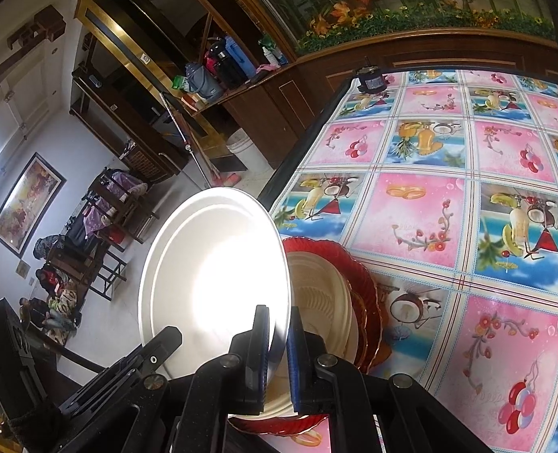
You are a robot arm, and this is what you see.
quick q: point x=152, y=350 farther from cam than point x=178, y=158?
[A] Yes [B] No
[B]
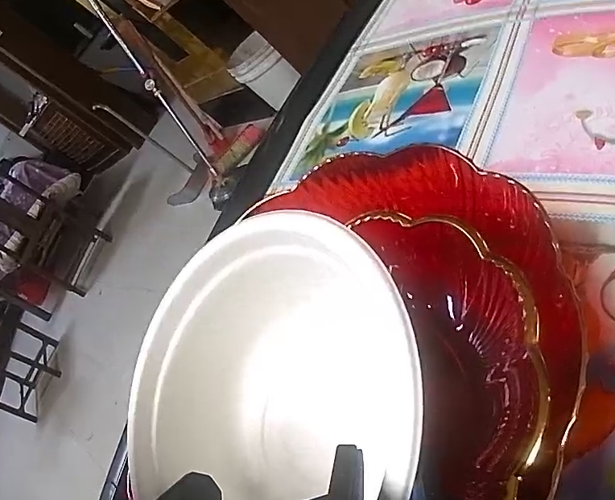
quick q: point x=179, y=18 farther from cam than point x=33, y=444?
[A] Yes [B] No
[B]
